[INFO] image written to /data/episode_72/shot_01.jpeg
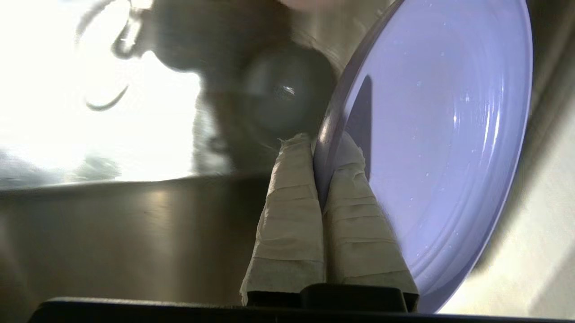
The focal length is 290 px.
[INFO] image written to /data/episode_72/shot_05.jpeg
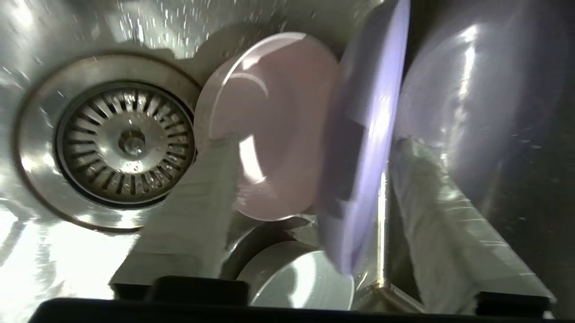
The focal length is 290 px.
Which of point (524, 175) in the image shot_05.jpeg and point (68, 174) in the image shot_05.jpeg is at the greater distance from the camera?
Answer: Looks like point (524, 175) in the image shot_05.jpeg.
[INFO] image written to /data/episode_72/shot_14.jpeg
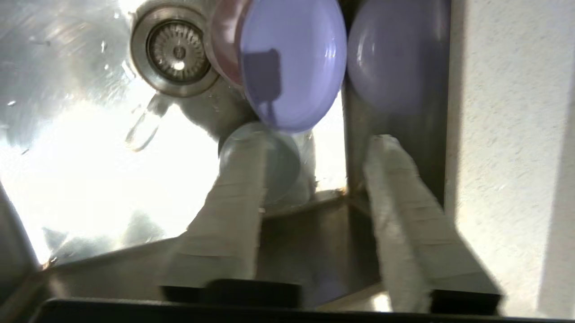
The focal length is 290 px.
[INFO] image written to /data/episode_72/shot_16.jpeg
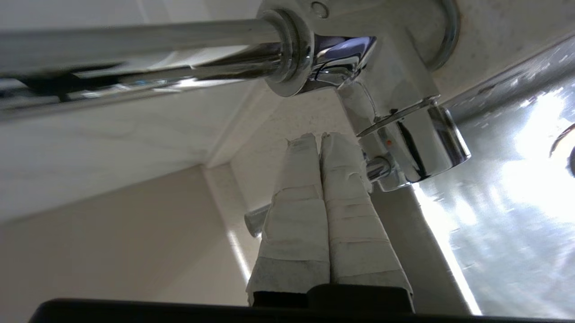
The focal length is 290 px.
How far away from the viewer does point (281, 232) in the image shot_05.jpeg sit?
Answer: The depth is 28.6 cm.
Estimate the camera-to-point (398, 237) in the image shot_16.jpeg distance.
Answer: I'd say 44.4 cm.
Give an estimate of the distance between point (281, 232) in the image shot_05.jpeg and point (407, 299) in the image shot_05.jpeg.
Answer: ~20.4 cm
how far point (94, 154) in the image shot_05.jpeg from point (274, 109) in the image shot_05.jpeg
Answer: They're about 13.9 cm apart.
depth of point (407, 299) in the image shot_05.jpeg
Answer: I'd say 36.3 cm.
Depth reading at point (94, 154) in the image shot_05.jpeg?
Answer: The depth is 18.5 cm.
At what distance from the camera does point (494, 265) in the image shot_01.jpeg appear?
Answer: Somewhere near 31.9 cm.
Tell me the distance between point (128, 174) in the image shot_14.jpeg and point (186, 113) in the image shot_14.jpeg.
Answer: That's roughly 11.8 cm.
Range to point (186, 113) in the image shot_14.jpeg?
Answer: It's roughly 41.3 cm from the lens.
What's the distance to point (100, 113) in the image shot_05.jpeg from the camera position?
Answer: Roughly 18.4 cm.
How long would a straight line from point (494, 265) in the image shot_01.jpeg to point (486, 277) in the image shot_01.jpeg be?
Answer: I get 1.6 cm.
